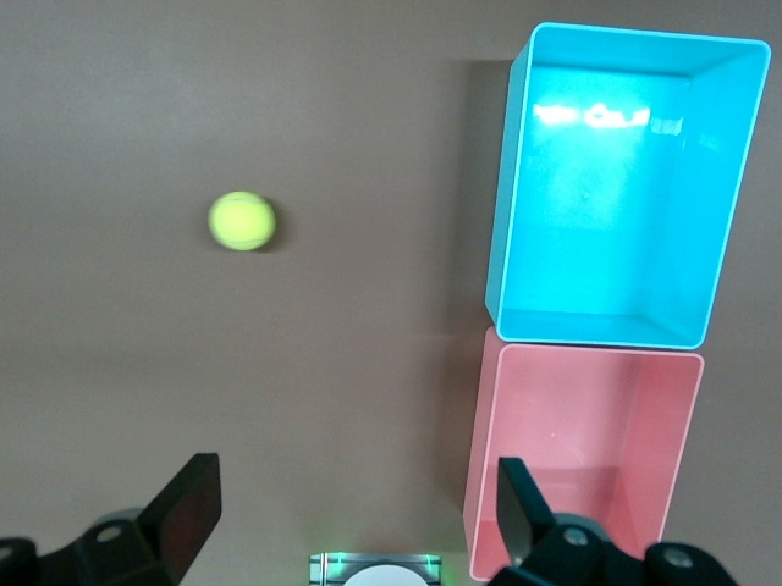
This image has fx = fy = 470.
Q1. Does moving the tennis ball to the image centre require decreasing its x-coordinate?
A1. No.

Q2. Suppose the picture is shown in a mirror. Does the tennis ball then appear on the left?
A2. No.

